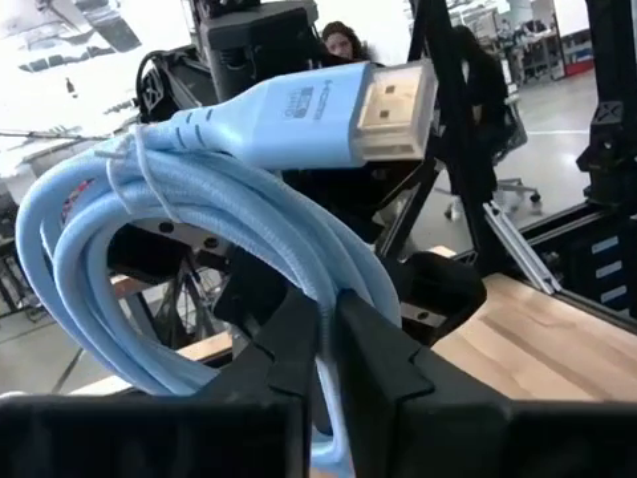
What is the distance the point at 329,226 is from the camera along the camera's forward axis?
105 millimetres

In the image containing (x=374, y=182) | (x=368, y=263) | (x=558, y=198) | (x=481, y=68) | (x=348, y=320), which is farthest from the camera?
(x=558, y=198)

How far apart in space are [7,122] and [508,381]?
17.767 feet

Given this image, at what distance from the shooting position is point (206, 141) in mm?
104

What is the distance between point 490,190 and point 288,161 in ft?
2.04

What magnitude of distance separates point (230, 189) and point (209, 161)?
10 millimetres

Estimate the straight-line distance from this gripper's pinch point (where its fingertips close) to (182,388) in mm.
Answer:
54

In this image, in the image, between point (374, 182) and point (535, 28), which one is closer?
point (374, 182)

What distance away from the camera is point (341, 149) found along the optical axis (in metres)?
0.09

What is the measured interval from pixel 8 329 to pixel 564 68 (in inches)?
261.83

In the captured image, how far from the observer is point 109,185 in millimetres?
111

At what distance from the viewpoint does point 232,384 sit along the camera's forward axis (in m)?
0.06

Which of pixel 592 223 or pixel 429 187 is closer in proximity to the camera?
pixel 429 187

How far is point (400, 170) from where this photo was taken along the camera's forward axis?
0.20m

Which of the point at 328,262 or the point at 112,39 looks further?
the point at 112,39

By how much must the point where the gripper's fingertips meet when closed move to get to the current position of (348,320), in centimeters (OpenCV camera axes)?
(0.4, -0.3, -2.2)

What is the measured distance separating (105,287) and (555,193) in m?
3.48

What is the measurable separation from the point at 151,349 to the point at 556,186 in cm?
358.1

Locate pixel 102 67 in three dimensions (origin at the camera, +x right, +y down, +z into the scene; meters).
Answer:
(-2.383, -1.899, 4.567)

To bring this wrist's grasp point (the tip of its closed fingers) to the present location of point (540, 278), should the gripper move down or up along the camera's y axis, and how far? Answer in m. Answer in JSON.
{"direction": "down", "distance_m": 0.034}

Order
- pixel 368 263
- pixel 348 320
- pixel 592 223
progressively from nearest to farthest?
1. pixel 348 320
2. pixel 368 263
3. pixel 592 223

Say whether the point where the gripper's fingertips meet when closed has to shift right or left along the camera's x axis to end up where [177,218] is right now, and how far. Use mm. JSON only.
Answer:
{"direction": "left", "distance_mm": 38}

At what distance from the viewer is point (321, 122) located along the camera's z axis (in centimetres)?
9.6

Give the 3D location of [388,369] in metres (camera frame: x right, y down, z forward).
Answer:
(0.011, 0.021, 0.068)

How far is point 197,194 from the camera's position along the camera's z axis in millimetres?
103

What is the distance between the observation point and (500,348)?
515mm

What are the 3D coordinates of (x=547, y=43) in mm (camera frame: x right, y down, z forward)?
(2302, -1977, 4487)
